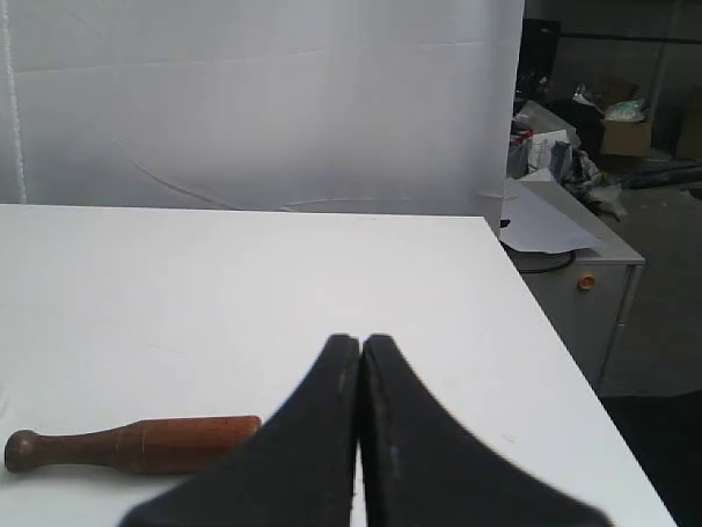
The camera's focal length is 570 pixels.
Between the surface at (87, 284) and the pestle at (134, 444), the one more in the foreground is the pestle at (134, 444).
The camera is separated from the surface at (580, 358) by 1096 mm.
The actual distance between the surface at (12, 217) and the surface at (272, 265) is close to 322 mm.
